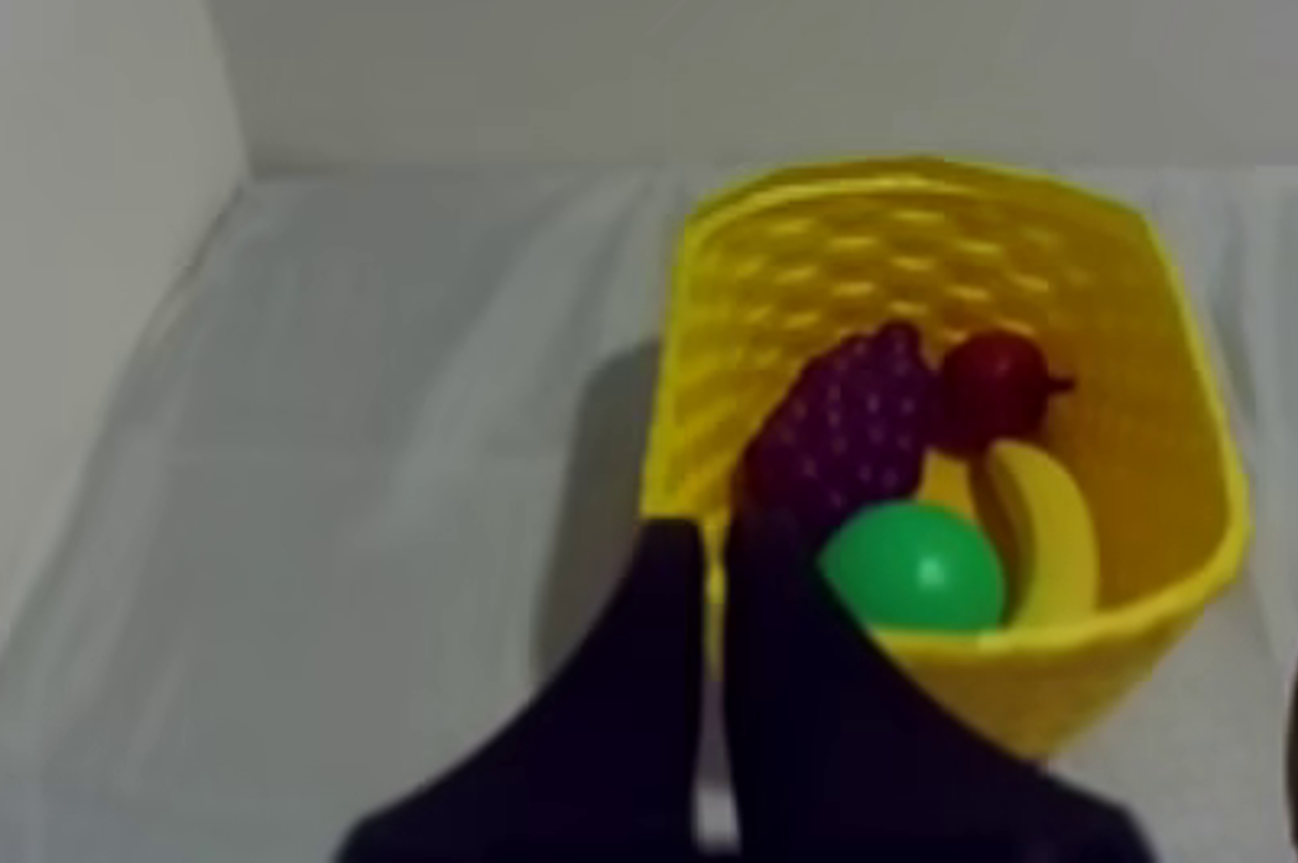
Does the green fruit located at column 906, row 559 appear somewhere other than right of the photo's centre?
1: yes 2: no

2

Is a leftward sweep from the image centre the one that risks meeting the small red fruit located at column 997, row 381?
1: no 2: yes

1

